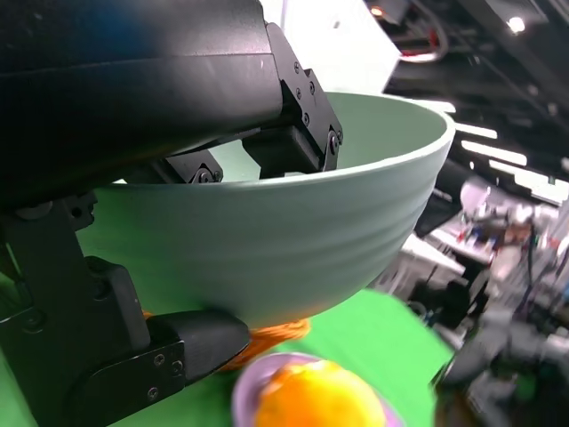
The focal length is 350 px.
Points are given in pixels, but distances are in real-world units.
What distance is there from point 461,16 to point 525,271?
2.239m

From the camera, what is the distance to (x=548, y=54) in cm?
293.8

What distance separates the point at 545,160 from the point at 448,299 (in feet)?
8.647

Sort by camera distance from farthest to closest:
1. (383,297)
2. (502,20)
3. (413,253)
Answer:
(502,20)
(413,253)
(383,297)

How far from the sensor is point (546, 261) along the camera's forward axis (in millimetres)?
2140

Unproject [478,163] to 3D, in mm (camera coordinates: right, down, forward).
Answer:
(2499, -677, 4607)

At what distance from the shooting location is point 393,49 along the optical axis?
1967 mm

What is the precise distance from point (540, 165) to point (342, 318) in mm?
4650

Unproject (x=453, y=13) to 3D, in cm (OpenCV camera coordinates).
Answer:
(142.4, -174.7, 300.9)

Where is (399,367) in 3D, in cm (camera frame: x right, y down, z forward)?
(15.5, 21.8, 49.3)

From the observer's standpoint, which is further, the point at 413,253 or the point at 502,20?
the point at 502,20

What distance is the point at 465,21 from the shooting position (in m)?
3.029

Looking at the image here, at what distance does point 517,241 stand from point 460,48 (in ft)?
7.220

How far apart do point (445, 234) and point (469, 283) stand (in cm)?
42.7

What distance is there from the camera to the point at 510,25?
9.262 ft

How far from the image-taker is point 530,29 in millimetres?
2768

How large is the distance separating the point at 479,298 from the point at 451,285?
0.240 m

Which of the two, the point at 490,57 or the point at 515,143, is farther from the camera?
the point at 515,143

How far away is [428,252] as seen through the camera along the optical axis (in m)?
1.316

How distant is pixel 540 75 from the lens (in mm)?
3231

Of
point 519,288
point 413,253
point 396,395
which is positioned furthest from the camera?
point 519,288

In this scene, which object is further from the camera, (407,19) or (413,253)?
(407,19)

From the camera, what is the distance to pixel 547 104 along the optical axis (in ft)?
11.835
